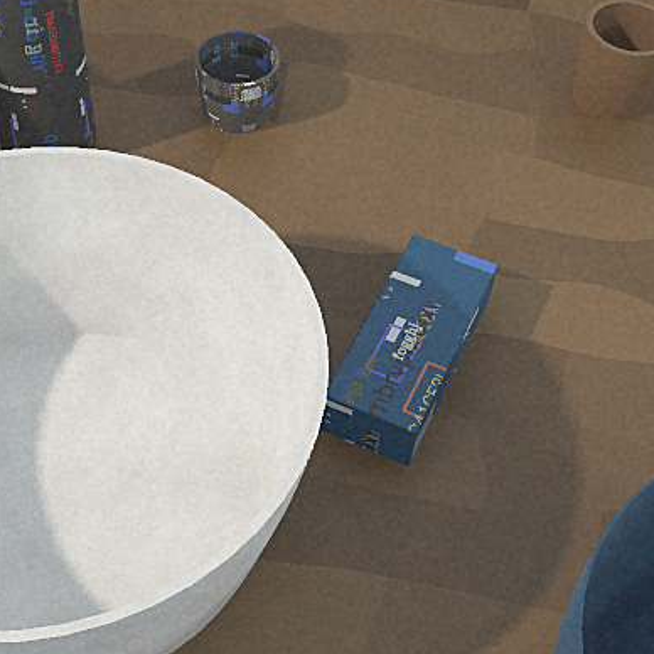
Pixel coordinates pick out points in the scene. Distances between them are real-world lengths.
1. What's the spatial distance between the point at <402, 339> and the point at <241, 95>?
About 182 mm
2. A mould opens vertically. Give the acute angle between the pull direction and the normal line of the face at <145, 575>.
About 0 degrees
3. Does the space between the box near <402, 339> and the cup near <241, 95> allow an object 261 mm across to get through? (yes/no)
No
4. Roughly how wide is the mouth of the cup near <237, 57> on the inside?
About 43 mm
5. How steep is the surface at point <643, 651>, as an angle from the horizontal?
About 0 degrees
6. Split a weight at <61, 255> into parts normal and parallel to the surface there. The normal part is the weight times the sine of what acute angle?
About 13 degrees
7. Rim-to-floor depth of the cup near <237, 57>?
About 36 mm
